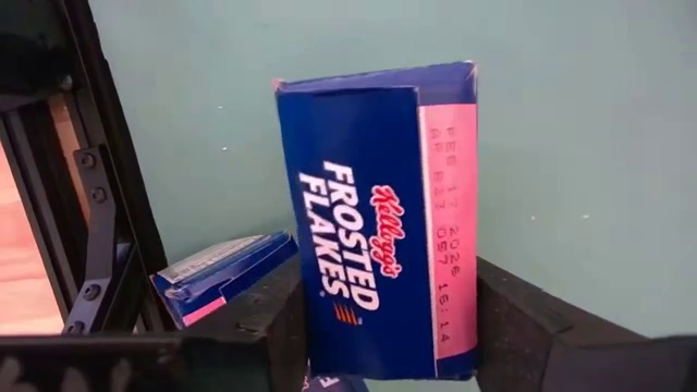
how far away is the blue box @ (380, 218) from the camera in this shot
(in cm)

The depth is 7.2 cm.

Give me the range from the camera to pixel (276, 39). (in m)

Looks like 0.192 m.

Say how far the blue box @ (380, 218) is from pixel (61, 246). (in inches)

My estimate is 9.5 in.

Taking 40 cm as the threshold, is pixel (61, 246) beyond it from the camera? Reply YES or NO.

NO

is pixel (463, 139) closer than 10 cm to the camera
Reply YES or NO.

YES

